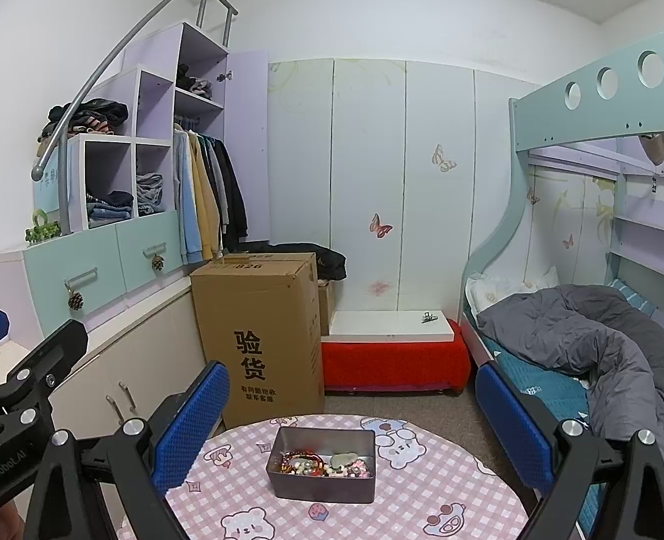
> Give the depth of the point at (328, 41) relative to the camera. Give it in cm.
I'd say 141 cm.
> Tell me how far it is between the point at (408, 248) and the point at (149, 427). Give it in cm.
I'd say 168 cm.
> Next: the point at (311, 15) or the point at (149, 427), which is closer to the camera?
The point at (149, 427).
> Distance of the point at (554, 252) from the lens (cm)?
The point at (554, 252) sits about 154 cm away.
